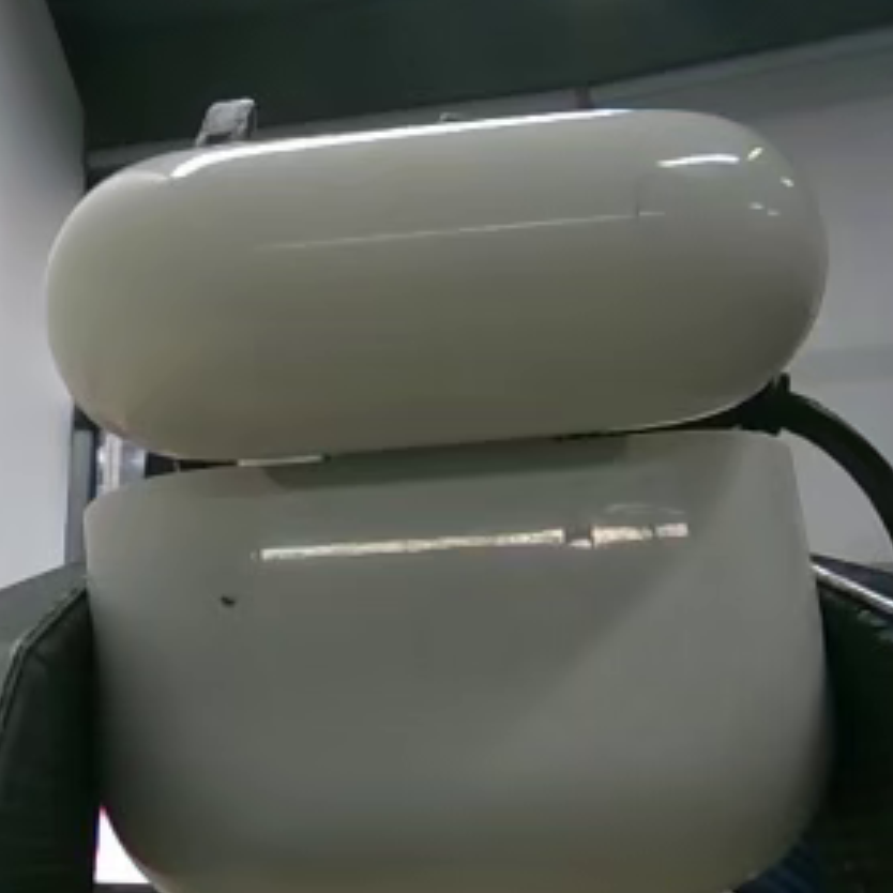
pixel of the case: 441,656
